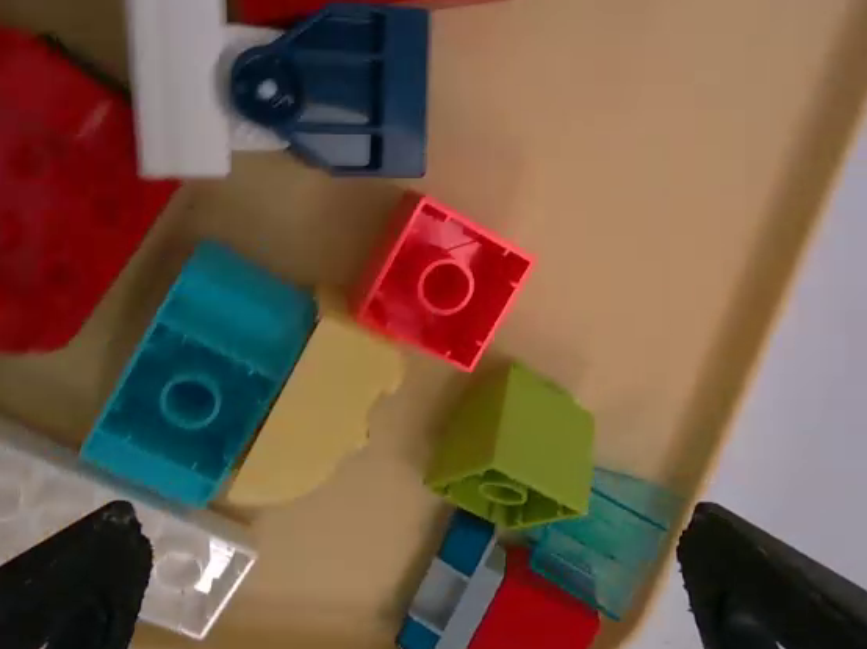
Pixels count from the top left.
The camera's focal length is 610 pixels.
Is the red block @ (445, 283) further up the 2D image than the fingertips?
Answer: yes
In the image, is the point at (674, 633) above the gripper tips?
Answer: no
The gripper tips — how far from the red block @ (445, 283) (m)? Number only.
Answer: 0.072
